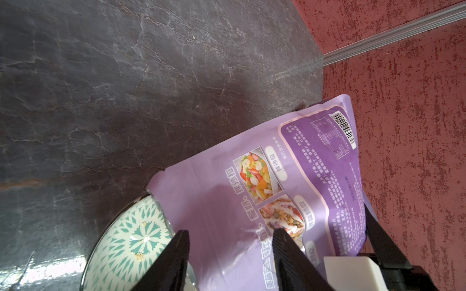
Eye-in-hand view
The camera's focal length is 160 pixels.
* **the lilac-purple soft stand-up pouch at [280, 176] above/below tool axis (wrist cam):** 0.3 centimetres up.
* **L/R of the lilac-purple soft stand-up pouch at [280, 176] w.r.t. gripper:** Right.
* **approach-axis distance from the gripper tips to the lilac-purple soft stand-up pouch at [280, 176]:** 5.0 centimetres.
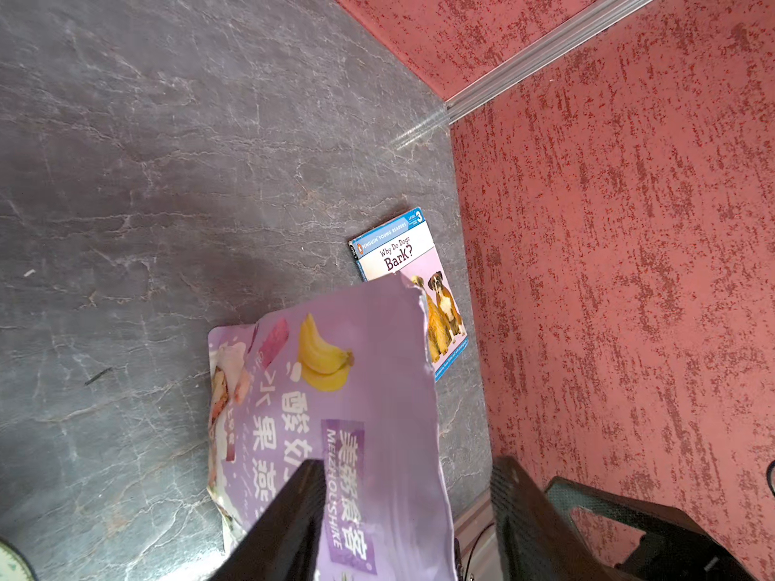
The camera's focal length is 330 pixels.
* **L/R of the dog book at [397, 247] w.r.t. gripper:** Left.
* **approach-axis distance from the gripper tips to the dog book at [397, 247]:** 37.7 centimetres.
